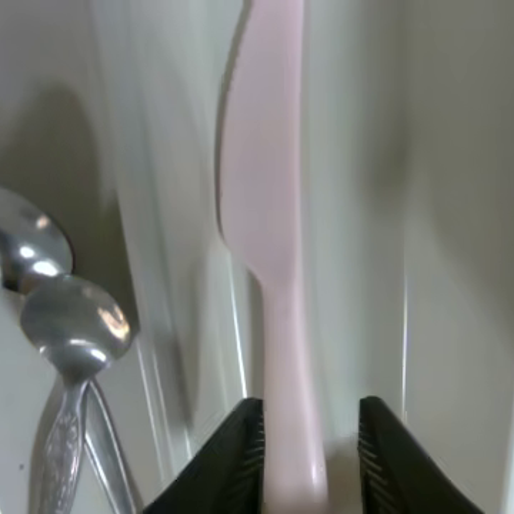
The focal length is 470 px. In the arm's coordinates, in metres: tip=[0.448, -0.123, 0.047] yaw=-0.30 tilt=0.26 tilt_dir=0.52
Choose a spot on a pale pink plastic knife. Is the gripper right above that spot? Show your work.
Pale pink plastic knife: pixel (261, 123)
Going straight down, the gripper lands at: (284, 327)
Gap right in the picture ~ -0.006 m
Gap up in the picture ~ 0.059 m
Picture right, in the arm's axes = (cos(yaw), sin(yaw)) = (cos(-0.30), sin(-0.30)) = (0.955, -0.296)
Picture up, in the arm's axes = (-sin(yaw), cos(yaw)) = (0.296, 0.955)
Move = gap right * picture right + gap up * picture up = -0.006 * (0.955, -0.296) + 0.059 * (0.296, 0.955) = (0.012, 0.058) m
Goal = tip + move = (0.448, -0.123) + (0.012, 0.058) = (0.460, -0.065) m
Distance to move = sqrt(0.012**2 + 0.058**2) = 0.059 m
Lined up (within 0.02 m)? 0.059 >= 0.02, so no
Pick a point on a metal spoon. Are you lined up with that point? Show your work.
Metal spoon: pixel (72, 319)
Going straight down, the gripper lands at: (284, 327)
Gap right in the picture ~ -0.057 m
Gap up in the picture ~ 0.009 m
Picture right, in the arm's axes = (cos(yaw), sin(yaw)) = (cos(-0.30), sin(-0.30)) = (0.955, -0.296)
Picture up, in the arm's axes = (-sin(yaw), cos(yaw)) = (0.296, 0.955)
Move = gap right * picture right + gap up * picture up = -0.057 * (0.955, -0.296) + 0.009 * (0.296, 0.955) = (-0.052, 0.025) m
Goal = tip + move = (0.448, -0.123) + (-0.052, 0.025) = (0.396, -0.098) m
Distance to move = sqrt((-0.052)**2 + 0.025**2) = 0.058 m
Lined up (within 0.02 m)? 0.058 >= 0.02, so no
